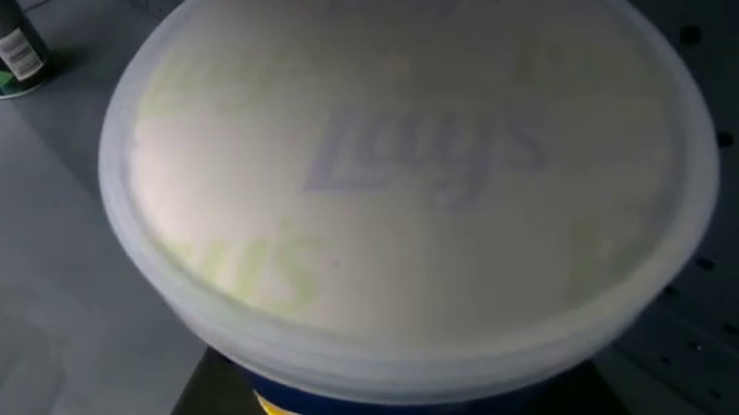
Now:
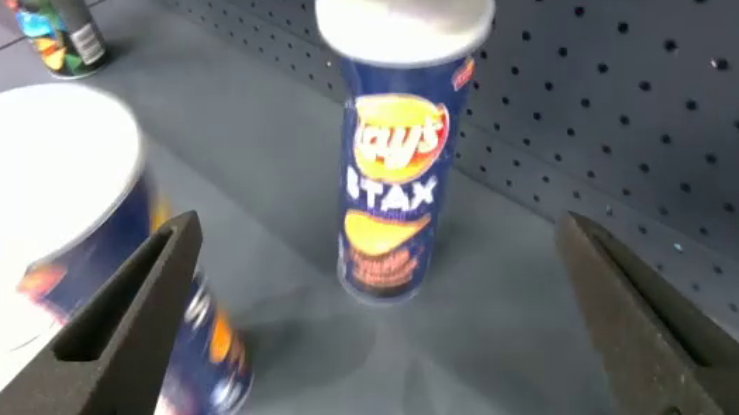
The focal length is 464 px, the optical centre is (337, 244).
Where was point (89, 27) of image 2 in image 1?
[19, 33]
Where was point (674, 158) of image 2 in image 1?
out of view
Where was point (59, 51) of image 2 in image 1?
out of view
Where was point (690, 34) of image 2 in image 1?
out of view
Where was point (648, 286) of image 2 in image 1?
on the gripper
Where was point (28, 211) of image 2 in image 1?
out of view
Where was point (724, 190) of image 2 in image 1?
out of view
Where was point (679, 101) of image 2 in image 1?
out of view
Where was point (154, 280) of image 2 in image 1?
on the gripper
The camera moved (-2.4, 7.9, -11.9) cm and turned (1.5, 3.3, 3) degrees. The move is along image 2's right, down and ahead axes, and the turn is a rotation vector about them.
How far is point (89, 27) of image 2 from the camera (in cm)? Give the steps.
Match in image 1: (19, 33)
Lens distortion: small
With the camera's turn undone = (19, 33) rotated by (-1.5, -3.3, -3) degrees = (-29, 57)
Shift in x = -29 − 89 = -118 px
Pixels from centre = -29 − 337 = -366 px
Depth = (focal length × move right − pixels from centre × move ahead) / shift = (464 × (-2.4) − (-366) × (-11.9)) / (-118) = (-1113.6 − 4355.4) / (-118) = -5469 / (-118) = 46.3 cm
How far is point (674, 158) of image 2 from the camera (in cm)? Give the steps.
Match in image 1: out of view, so can't triangulate
Depth ≈ 27.4 cm
